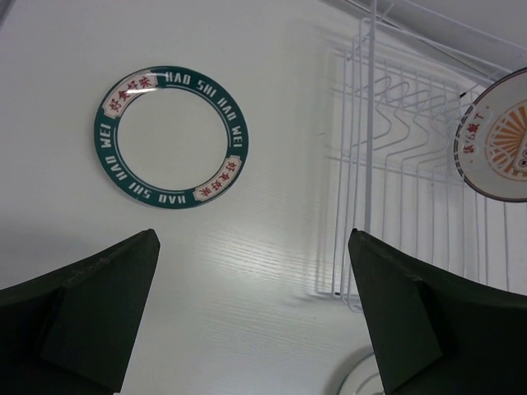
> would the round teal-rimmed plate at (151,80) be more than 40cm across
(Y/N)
N.
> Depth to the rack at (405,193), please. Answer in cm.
~50.6cm.
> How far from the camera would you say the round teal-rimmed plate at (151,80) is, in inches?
~15.9in.
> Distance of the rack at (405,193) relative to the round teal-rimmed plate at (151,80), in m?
~0.404m.
